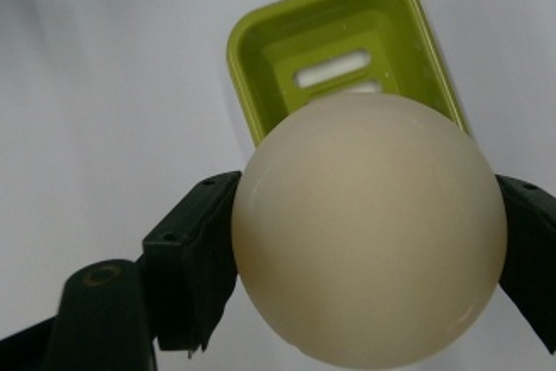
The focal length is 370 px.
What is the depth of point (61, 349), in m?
0.049
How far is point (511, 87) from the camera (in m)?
0.200
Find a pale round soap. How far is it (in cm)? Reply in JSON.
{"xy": [370, 221], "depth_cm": 7.5}
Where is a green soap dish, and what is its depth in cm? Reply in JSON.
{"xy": [338, 39], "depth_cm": 19.7}
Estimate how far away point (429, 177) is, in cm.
7.6
